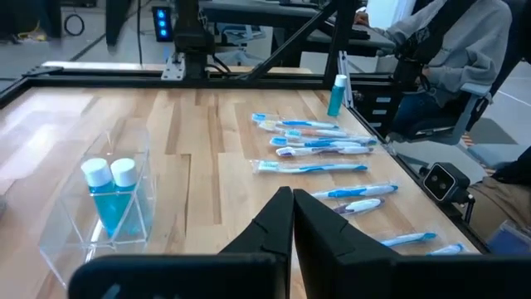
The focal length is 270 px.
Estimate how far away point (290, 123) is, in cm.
56.9
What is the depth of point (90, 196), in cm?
35.8
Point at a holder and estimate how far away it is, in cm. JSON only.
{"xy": [78, 240], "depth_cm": 30.4}
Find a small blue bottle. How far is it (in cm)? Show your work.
Location: (338, 90)
Opposite edges: (332, 115), (341, 75)
Size in pixels = √((341 - 332)² + (115 - 75)²) = 41 px
True size ≈ 9.3 cm
Depth = focal length × true size / size in pixels = 270 × 9.3 / 41 = 61.2 cm
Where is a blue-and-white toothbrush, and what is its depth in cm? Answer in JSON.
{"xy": [411, 237], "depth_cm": 34.5}
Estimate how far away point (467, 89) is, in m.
1.269
